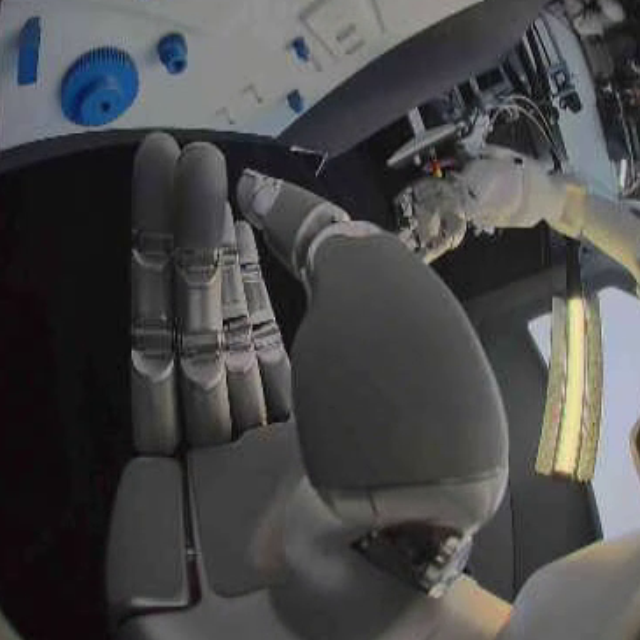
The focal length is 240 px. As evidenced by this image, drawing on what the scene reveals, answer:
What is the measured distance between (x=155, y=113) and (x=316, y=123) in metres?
0.311

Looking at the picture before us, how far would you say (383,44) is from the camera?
21.6 centimetres

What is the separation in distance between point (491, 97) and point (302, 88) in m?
1.228

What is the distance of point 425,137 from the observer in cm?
127.3

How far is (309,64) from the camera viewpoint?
208 mm

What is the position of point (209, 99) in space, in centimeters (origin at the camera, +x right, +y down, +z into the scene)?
(-11.3, -17.9, 18.2)

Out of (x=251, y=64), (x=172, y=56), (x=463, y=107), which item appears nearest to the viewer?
(x=172, y=56)

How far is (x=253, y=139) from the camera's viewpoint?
0.315 meters

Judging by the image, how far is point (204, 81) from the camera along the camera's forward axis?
0.157 m

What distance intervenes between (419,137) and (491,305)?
1.828 m

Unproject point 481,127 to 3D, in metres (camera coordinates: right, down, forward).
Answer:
(0.913, -0.814, 0.957)

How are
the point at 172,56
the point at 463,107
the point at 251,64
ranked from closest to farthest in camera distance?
the point at 172,56
the point at 251,64
the point at 463,107

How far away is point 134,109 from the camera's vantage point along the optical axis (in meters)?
0.131

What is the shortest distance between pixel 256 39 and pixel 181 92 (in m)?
0.080

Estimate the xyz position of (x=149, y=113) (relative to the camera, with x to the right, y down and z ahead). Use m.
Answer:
(-0.157, -0.148, 0.147)

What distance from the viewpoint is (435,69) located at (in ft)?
1.082

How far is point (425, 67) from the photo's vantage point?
313mm

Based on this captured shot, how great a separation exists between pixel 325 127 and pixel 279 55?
272 millimetres

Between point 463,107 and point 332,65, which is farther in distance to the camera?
point 463,107

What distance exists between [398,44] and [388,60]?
0.038m

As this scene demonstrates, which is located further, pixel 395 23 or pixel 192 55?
pixel 395 23

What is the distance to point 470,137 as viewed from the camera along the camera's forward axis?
1.076 m

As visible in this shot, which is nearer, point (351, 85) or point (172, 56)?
point (172, 56)
